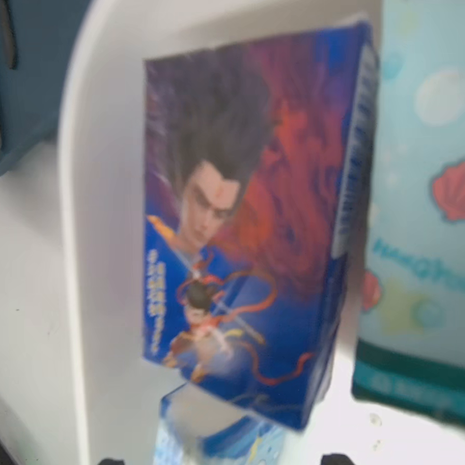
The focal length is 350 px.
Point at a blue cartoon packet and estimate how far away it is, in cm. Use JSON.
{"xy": [259, 110], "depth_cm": 7.0}
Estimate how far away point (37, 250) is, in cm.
23.8
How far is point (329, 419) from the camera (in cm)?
12.8
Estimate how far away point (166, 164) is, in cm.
8.5
